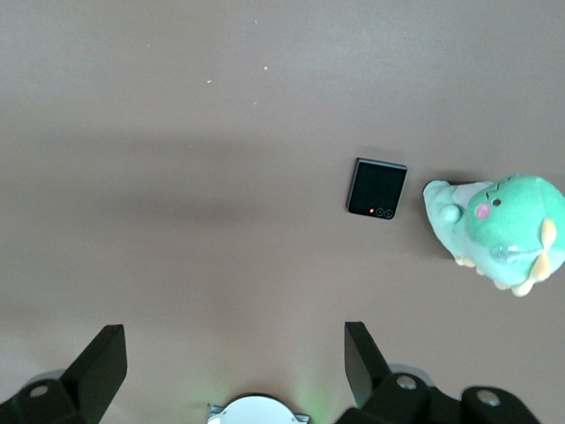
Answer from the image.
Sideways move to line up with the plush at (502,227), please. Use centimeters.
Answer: right by 27 centimeters
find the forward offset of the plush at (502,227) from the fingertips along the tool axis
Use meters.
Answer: 0.22 meters
